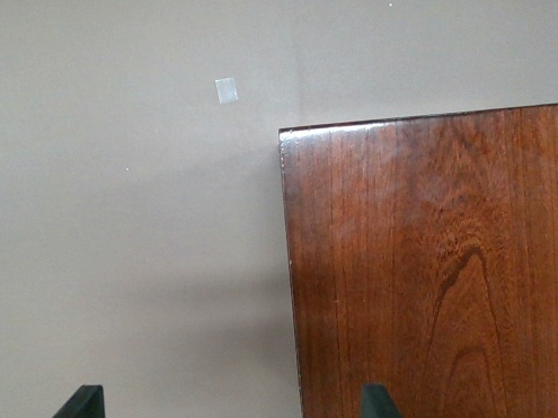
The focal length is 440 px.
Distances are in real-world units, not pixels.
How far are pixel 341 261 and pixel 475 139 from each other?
14.9 cm

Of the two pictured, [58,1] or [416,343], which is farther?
[58,1]

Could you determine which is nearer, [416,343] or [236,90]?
[416,343]

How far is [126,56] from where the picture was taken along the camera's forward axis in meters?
0.561

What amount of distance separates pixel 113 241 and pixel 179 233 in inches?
3.62

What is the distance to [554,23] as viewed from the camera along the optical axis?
1.860 feet

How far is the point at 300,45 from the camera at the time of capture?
56.4 cm

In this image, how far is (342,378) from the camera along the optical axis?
38.2 cm

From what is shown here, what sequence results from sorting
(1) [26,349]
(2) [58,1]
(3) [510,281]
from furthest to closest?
1. (1) [26,349]
2. (2) [58,1]
3. (3) [510,281]

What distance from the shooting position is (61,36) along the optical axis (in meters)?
0.558

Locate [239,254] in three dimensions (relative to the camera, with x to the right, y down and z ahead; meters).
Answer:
(-0.054, 0.061, 0.584)

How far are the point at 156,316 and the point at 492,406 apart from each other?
16.34 inches

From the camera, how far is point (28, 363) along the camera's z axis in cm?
59.2

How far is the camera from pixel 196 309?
23.20 inches

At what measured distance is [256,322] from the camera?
591 millimetres

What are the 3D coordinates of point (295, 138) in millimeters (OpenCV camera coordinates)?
(13, -58, 366)

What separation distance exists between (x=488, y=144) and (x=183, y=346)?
45.1 cm

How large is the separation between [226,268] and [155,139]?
0.195 meters

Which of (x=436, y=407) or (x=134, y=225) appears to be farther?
(x=134, y=225)

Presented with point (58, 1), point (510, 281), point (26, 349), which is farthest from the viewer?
point (26, 349)

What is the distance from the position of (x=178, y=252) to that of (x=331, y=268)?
0.276 m

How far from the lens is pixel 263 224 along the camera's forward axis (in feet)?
1.908

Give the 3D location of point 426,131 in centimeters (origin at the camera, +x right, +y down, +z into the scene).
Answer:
(12.1, -6.3, 36.8)
